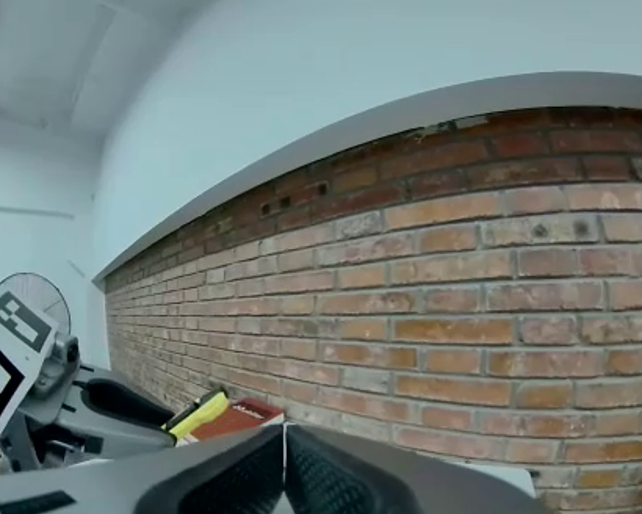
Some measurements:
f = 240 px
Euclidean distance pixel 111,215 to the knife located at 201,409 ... 1743 mm.
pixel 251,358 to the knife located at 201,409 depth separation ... 488 mm.
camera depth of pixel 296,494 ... 71 mm.
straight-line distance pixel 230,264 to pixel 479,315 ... 690 mm.
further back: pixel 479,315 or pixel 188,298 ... Pixel 188,298.
